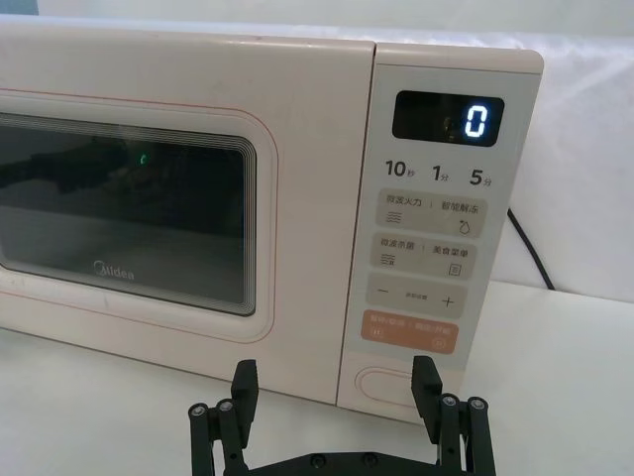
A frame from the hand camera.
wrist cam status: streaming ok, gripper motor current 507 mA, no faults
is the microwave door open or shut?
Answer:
Shut
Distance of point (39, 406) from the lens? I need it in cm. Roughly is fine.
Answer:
I'd say 28 centimetres.
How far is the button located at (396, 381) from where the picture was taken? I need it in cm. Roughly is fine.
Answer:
26 centimetres from the camera.
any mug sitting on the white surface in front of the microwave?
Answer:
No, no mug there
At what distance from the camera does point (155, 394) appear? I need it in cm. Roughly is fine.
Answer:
Somewhere near 30 centimetres.
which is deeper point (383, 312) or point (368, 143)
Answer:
Looks like point (383, 312).
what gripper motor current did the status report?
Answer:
The gripper motor current was reported as 507 mA.
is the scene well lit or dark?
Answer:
Well lit
